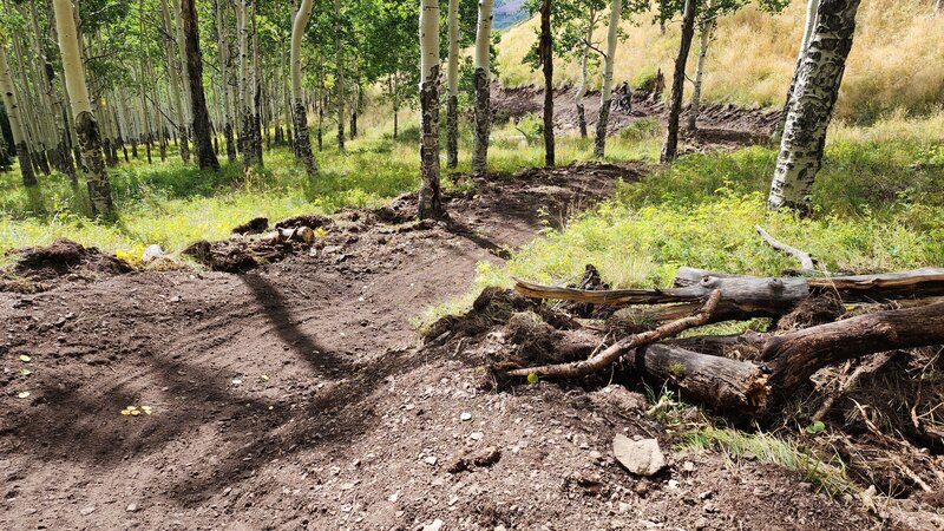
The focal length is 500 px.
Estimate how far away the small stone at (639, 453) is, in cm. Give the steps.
Edge pixels: (613, 455), (664, 455)
Physical span ≈ 27.4 cm
Apparent span = 664 - 613 = 51 px
Depth = focal length · physical span / apparent span = 500 · 27.4 / 51 = 268.6 cm
